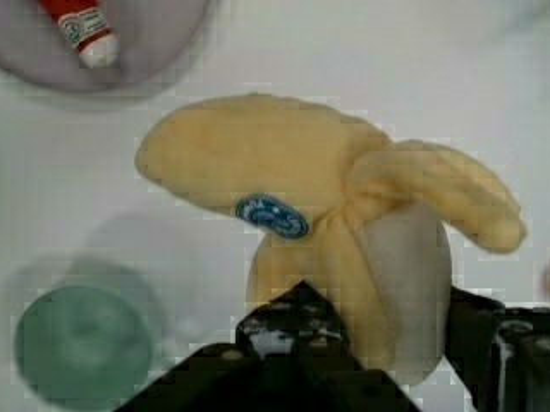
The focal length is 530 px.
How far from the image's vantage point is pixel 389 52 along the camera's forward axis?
0.519 m

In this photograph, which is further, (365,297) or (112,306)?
(112,306)

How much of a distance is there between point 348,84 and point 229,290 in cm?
22.9

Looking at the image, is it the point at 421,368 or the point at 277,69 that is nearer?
the point at 421,368

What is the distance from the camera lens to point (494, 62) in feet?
1.702

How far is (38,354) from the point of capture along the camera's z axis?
47.9 cm

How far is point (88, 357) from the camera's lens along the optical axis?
48.0cm

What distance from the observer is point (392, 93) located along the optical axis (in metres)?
0.518

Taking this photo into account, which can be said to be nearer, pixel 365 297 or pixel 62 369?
pixel 365 297

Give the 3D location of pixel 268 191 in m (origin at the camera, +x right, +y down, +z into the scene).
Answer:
(-0.002, -0.004, 0.146)

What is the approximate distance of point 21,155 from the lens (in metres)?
0.469

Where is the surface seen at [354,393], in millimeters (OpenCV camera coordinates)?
(13, 30, 85)

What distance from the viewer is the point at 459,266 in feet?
1.657

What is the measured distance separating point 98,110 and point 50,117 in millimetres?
43

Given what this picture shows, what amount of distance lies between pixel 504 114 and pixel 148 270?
370 millimetres

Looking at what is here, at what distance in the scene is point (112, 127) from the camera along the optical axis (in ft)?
1.551

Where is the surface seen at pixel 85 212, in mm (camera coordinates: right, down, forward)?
(-171, 5, 479)

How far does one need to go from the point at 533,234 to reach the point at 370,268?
0.426 metres

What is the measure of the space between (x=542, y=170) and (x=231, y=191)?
1.479ft

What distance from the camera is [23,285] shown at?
1.577 ft

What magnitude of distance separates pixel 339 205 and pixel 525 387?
61mm
